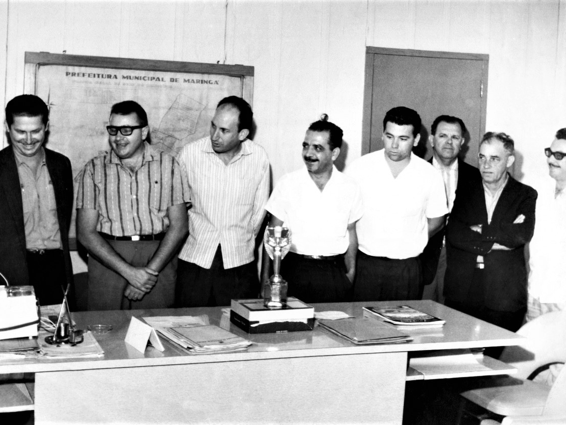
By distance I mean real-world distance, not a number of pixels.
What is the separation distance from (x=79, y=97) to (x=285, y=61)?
1254 millimetres

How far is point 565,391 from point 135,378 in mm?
1633

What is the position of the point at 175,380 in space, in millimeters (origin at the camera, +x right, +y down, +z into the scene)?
(-358, 561, 2246)

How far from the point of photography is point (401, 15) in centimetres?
438

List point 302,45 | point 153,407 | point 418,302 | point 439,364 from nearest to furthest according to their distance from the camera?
point 153,407 < point 439,364 < point 418,302 < point 302,45

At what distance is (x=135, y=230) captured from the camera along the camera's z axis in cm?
344

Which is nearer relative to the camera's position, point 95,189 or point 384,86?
point 95,189

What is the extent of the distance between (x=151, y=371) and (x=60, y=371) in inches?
11.4

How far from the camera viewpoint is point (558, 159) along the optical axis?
4.52 m

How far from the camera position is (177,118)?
3982 mm

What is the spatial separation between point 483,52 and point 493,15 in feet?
0.85

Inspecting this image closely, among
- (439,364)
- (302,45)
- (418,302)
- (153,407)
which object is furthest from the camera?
(302,45)

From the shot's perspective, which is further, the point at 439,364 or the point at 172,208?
the point at 172,208

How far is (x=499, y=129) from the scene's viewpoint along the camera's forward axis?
462cm

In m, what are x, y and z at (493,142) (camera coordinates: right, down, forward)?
(1.37, -0.46, 4.43)

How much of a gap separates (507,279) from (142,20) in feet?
8.55

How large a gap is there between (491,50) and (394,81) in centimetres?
75

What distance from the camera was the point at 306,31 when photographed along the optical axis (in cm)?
419

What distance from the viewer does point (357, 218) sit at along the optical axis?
145 inches

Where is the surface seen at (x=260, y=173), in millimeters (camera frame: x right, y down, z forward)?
(-127, -220, 3764)

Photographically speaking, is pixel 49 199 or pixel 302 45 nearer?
pixel 49 199

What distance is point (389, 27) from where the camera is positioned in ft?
14.3

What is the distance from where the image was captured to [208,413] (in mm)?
2309
